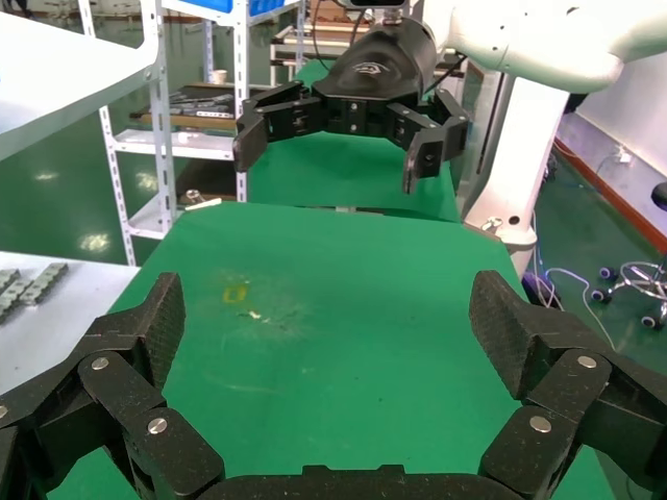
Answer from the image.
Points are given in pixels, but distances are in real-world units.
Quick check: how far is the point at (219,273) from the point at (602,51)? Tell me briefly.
About 50.1 centimeters.
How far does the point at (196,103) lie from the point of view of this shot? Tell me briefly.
133.2 centimeters or so.
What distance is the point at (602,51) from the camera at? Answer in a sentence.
It's about 47.5 centimeters away.
